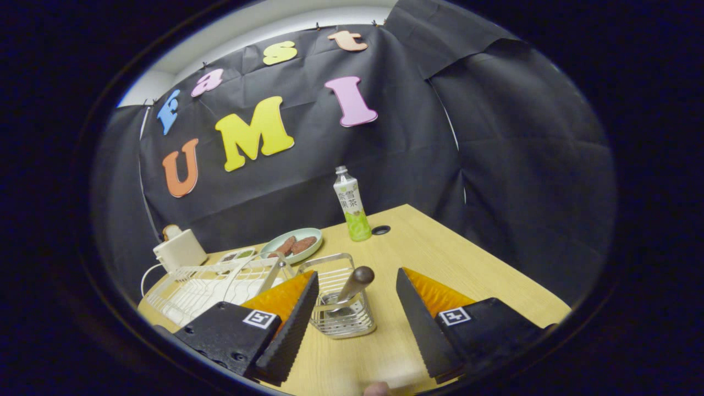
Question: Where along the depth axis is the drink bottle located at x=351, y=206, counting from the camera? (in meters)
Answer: 0.419 metres.

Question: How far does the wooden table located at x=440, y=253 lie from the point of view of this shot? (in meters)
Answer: 0.286 metres.

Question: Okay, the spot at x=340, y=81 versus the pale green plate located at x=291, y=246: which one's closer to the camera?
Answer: The pale green plate located at x=291, y=246.

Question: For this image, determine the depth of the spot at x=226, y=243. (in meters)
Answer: 0.669 metres.

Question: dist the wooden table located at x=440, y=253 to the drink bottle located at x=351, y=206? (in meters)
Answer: 0.233 metres.

